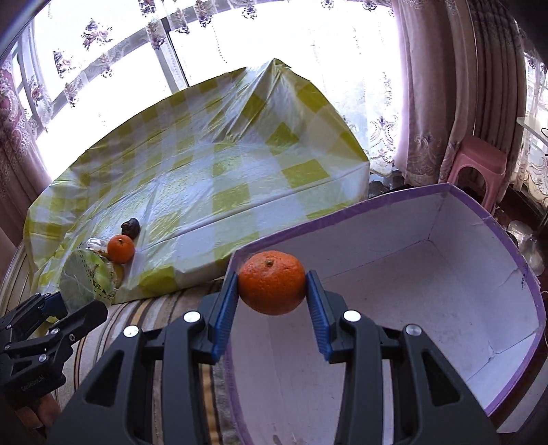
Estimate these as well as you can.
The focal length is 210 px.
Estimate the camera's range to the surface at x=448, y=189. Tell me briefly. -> The camera is 20.7 centimetres from the surface at x=448, y=189.
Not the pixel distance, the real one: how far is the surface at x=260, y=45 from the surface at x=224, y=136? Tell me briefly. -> Looks like 44.0 centimetres.
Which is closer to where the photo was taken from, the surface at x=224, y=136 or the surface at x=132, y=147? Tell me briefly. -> Looks like the surface at x=224, y=136.
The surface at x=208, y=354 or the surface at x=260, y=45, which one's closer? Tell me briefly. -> The surface at x=208, y=354 is nearer the lens.
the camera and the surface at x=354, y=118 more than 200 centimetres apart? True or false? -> False.
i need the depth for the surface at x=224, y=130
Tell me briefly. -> It's 47.1 centimetres away.
